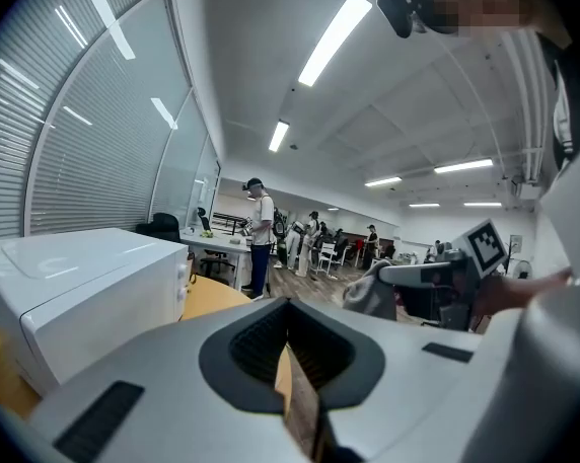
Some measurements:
Give me the depth of point column 185, row 150.
1.51 meters.
Depth reading at point column 232, row 160?
4.08 meters.
Quick one: depth of point column 153, row 292?
0.24 meters.
Determine whether point column 170, row 136 is positioned farther from the camera than point column 166, row 316. Write 1 for yes and 0 for no.
1
How far back from the lens is point column 272, row 288?
2.56 meters.
